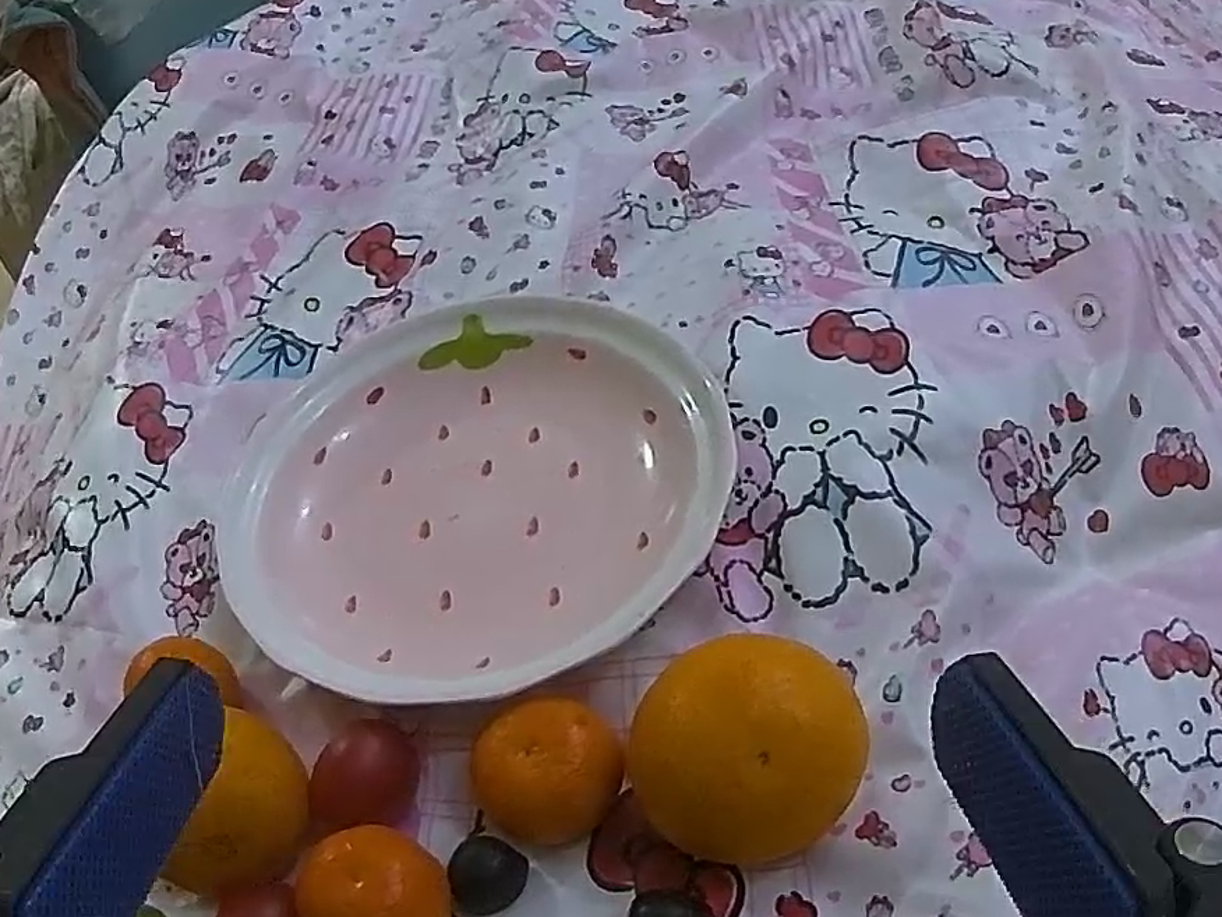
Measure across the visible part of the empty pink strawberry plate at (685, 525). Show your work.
Actual span: about 19.6 cm
Edge pixels: (232, 609), (718, 393)
Span in pixels = sqrt((718 - 232)^2 + (609 - 393)^2) = 532 px
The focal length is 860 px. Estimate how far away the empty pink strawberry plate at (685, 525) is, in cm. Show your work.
Distance from the camera = focal length * actual span / span in pixels = 860 * 19.6 / 532 = 31.7 cm
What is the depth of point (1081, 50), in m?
0.441
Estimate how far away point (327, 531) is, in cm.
33.6
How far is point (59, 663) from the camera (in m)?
0.293
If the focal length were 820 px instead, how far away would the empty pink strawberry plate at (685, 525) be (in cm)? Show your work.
Distance from the camera = focal length * actual span / span in pixels = 820 * 19.6 / 532 = 30.2 cm
